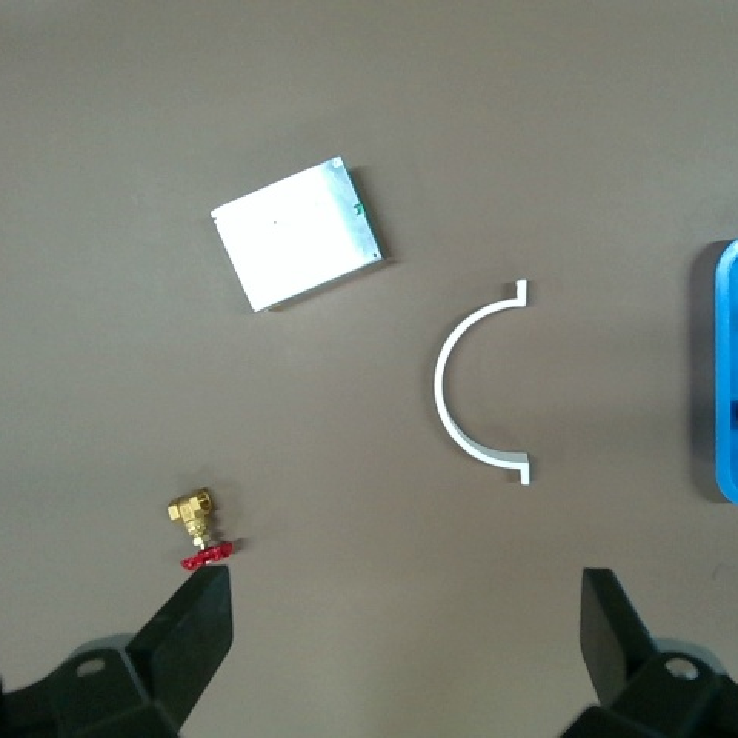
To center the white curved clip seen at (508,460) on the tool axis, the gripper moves 73mm to the right and 58mm down.
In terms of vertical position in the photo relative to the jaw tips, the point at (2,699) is further down.
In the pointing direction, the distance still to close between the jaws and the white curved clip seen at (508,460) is 420mm.
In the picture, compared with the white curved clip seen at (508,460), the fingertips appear lower.
